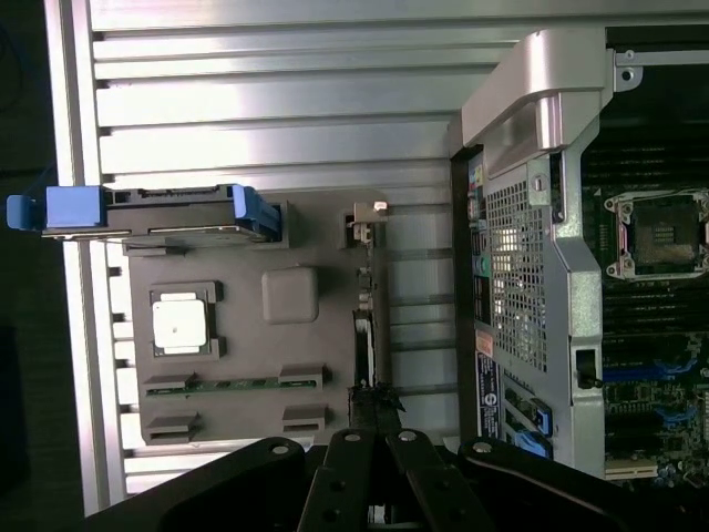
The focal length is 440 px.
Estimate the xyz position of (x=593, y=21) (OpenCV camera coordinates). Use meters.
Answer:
(0.209, -0.218, 0.376)

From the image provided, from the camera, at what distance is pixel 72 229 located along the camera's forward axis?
0.22 meters

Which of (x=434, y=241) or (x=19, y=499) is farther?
(x=19, y=499)

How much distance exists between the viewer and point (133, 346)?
37.5cm

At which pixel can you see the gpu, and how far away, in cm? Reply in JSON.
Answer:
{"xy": [365, 323], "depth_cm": 30.4}

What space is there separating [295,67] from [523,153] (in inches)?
8.53

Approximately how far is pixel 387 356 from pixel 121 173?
279mm

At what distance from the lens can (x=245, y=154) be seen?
1.229 ft

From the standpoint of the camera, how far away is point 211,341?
1.183ft

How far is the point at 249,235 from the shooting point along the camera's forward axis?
268 mm

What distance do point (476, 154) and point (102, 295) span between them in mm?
334

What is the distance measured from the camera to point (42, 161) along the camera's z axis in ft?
4.00

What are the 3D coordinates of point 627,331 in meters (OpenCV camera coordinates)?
(0.233, 0.052, 0.367)

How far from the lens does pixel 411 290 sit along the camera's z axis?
1.258 ft

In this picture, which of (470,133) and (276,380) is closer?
(470,133)

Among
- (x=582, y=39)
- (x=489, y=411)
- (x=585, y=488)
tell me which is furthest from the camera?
(x=489, y=411)

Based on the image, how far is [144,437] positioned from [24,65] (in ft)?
4.43

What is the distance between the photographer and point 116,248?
373mm
